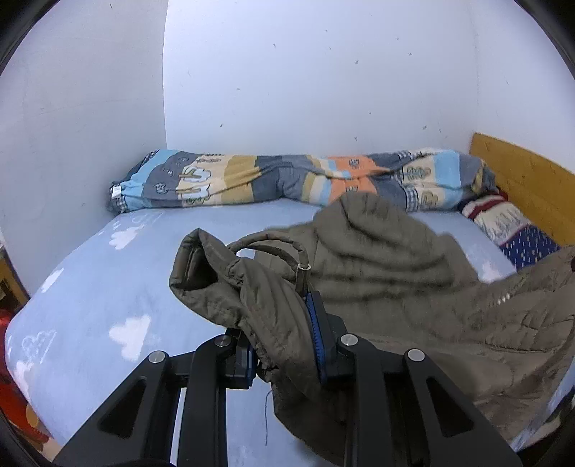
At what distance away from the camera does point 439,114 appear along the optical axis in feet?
3.02

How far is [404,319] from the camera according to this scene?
30.1cm

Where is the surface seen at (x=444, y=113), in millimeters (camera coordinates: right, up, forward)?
(951, 762, 909)

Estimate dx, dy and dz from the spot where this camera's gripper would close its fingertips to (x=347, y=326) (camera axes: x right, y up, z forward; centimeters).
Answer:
(8.9, -9.1, 16.6)

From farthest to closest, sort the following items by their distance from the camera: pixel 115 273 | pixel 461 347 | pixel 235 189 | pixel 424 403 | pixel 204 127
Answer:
pixel 204 127, pixel 235 189, pixel 115 273, pixel 461 347, pixel 424 403

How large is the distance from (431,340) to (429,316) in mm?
50

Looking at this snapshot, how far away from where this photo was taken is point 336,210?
0.48 metres

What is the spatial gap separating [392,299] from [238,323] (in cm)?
33.6

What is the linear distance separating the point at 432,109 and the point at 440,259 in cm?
110.7

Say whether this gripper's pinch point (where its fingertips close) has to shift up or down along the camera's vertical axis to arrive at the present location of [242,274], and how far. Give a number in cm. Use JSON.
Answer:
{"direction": "up", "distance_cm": 1.9}

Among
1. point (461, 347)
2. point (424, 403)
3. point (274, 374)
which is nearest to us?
point (424, 403)

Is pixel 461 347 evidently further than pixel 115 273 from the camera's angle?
No

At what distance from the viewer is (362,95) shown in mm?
936

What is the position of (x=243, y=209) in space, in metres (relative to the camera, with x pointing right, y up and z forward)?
(-0.143, 0.104, 0.728)

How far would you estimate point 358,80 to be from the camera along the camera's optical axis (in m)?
0.89

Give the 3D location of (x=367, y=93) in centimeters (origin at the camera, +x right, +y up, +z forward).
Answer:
(42.8, 78.0, 92.6)

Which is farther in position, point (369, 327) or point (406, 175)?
point (406, 175)

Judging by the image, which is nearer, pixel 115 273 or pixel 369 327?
pixel 369 327

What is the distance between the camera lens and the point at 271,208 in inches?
28.79

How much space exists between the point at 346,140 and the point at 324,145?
128 millimetres

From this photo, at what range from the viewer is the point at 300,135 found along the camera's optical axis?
1078mm

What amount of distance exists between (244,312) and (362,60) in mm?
1290

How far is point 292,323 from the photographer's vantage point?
89 millimetres

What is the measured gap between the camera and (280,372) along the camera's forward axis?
77 mm

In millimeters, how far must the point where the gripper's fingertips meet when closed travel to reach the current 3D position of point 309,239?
307

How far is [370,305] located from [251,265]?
0.959 feet

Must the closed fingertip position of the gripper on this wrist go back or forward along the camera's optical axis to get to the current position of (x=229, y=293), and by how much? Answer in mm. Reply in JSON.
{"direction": "back", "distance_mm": 40}
